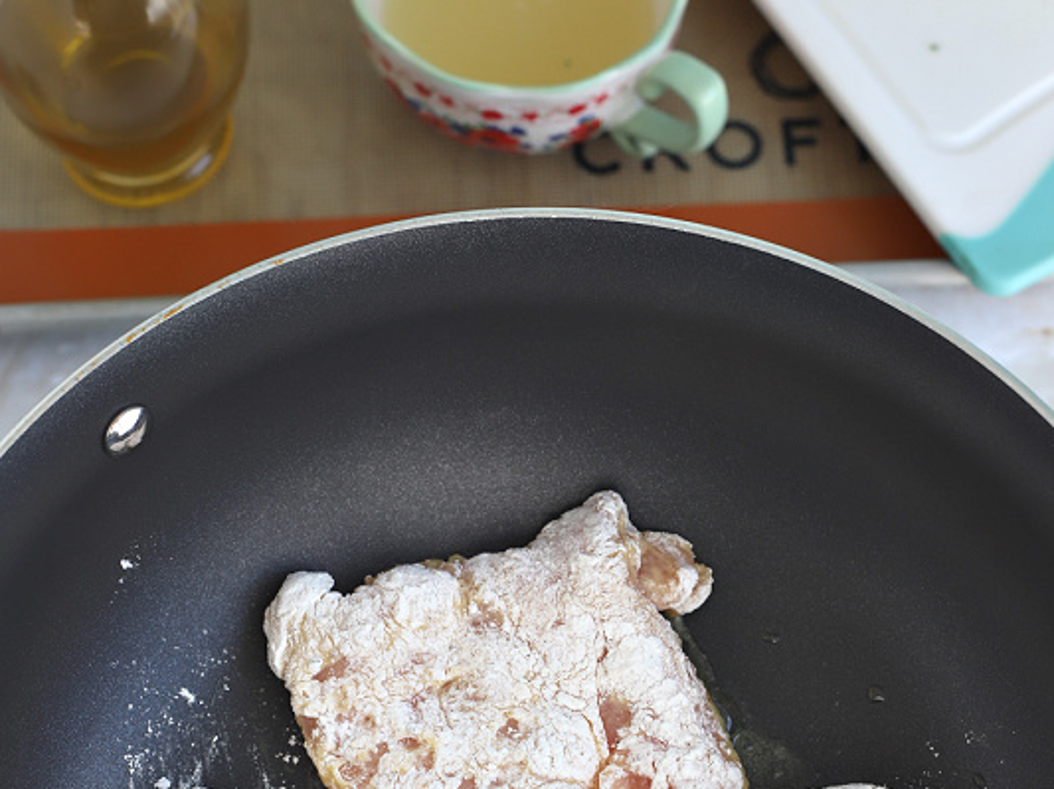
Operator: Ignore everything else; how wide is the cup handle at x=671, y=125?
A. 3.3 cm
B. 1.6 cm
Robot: A
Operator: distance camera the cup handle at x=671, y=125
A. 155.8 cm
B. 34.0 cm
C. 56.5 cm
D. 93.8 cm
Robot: C
